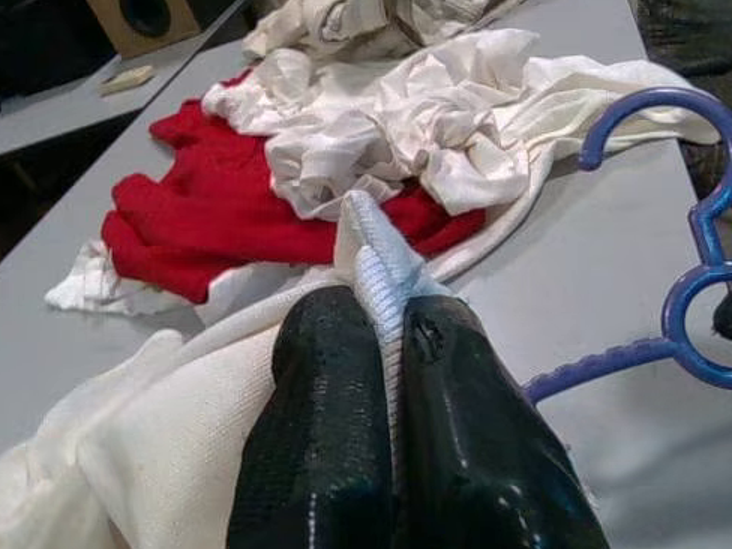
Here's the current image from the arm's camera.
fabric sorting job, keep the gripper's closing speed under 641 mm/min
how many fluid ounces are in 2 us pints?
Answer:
32 fluid ounces
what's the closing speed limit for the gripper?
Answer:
641 mm/min
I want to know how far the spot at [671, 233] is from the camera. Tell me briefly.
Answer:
Roughly 0.388m.
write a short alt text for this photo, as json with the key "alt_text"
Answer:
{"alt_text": "a gripper with two black fingers pinching white fabric over a grey table, with a pile of red and white clothes and a blue hanger nearby"}
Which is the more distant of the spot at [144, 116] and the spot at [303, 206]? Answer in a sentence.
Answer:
My answer is the spot at [144, 116].
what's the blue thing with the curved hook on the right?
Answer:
a clothes hanger
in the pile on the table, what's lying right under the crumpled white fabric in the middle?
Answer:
a red cloth
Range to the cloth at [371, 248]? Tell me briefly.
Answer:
0.093m or so.
